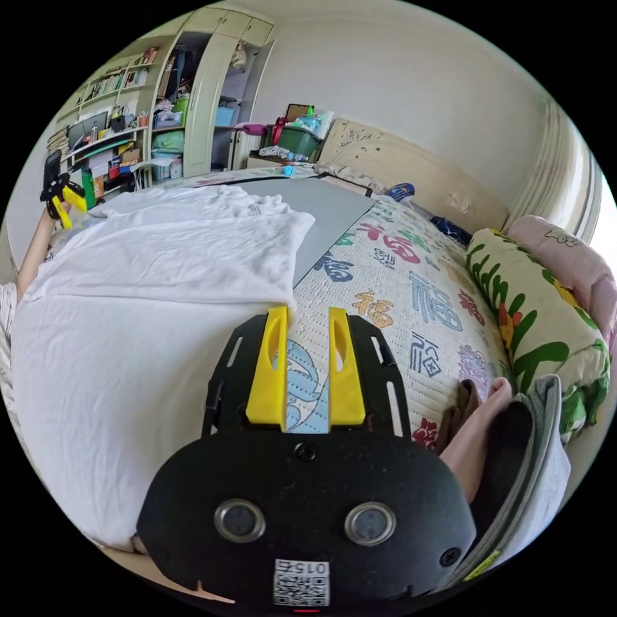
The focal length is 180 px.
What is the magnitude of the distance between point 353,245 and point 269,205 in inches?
9.17

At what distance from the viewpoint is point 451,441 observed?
0.13 metres

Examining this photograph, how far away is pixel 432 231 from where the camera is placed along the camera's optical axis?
3.412 feet

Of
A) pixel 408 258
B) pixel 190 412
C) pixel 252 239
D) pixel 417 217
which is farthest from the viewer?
pixel 417 217

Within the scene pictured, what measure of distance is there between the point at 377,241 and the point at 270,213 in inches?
11.91

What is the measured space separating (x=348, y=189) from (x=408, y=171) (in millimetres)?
1015

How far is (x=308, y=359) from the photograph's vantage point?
201mm

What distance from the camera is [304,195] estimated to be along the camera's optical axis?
0.63 meters

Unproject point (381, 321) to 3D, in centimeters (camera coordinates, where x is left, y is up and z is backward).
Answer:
(-11.0, -1.3, -26.5)

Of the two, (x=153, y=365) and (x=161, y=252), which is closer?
(x=153, y=365)

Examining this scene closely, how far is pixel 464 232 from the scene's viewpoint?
4.041 ft

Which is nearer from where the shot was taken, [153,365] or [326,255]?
[153,365]

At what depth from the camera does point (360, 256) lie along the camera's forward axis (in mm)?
386

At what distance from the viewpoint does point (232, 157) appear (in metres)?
1.69

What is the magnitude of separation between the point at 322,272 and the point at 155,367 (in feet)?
0.89

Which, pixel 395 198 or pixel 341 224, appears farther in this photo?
pixel 395 198

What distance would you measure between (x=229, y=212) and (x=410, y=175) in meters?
1.99

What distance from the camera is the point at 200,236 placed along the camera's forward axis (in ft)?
0.89

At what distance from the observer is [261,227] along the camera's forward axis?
32.3cm

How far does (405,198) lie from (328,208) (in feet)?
4.78

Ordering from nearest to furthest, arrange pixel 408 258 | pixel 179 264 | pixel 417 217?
pixel 179 264 < pixel 408 258 < pixel 417 217

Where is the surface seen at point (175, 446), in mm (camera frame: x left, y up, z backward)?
(108, -107, -99)

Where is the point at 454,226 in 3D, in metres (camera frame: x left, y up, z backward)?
(-1.307, 0.780, -1.223)
